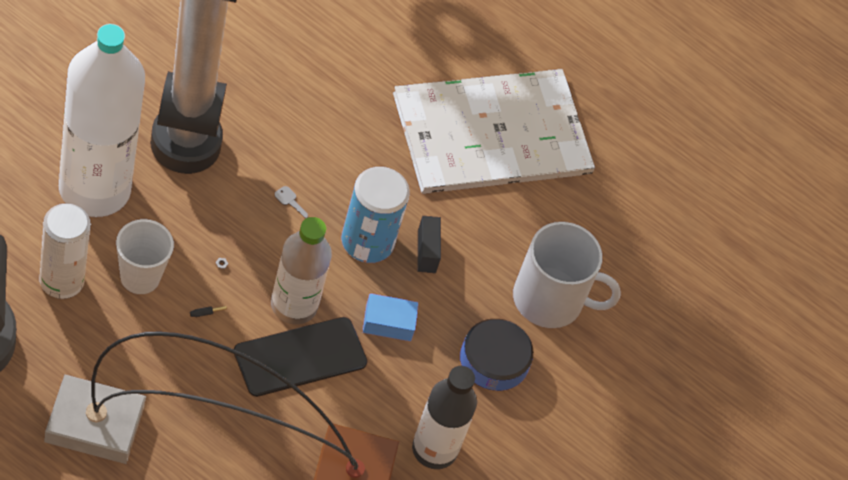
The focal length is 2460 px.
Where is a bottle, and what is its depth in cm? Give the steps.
Pixel: (446, 419)
Opposite edges: (425, 408), (469, 425)
Span in pixels = √((469 - 425)² + (425 - 408)²) = 47 px
Physical span ≈ 5.4 cm
Distance = focal length · physical span / span in pixels = 2460 · 5.4 / 47 = 282.6 cm
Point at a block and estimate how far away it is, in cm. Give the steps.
Pixel: (429, 244)
Opposite edges: (429, 216), (429, 272)
Span in pixels = 272 - 216 = 56 px
Physical span ≈ 6.9 cm
Distance = focal length · physical span / span in pixels = 2460 · 6.9 / 56 = 303.1 cm
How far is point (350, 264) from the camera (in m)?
3.013
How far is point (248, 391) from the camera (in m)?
2.893
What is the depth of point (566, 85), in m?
3.200
